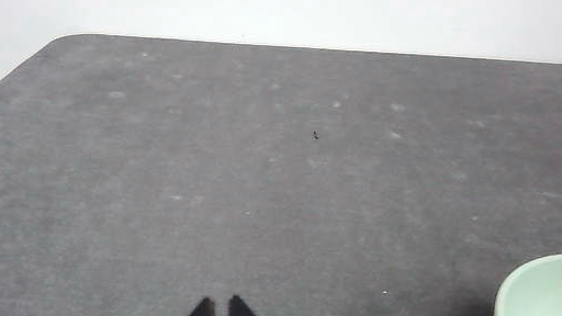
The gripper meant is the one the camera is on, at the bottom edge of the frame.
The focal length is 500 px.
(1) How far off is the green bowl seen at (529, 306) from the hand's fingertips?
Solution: 19.2 centimeters
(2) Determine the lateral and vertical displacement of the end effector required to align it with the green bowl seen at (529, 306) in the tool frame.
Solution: right 14.8 centimeters and down 6.6 centimeters
